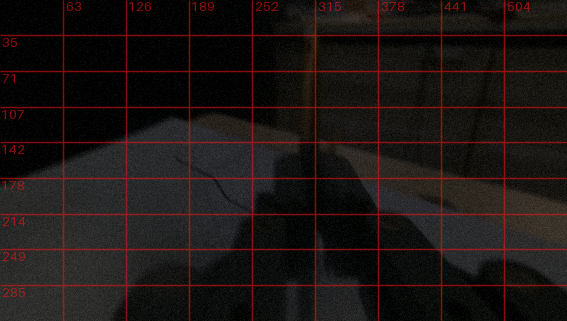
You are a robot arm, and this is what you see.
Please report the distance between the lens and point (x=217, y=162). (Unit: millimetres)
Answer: about 286 millimetres
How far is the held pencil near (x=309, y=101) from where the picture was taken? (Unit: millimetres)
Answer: about 89 millimetres
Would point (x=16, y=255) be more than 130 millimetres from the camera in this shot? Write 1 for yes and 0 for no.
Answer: 1
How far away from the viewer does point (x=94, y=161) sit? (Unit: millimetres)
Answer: about 498 millimetres
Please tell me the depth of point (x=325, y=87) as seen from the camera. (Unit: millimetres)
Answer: about 1615 millimetres
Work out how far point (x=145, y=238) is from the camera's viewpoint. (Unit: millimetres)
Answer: about 321 millimetres
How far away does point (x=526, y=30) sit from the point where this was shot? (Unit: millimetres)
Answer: about 758 millimetres
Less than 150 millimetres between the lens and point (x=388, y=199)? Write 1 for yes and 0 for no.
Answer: 0
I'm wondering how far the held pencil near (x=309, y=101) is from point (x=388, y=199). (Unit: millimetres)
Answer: about 277 millimetres
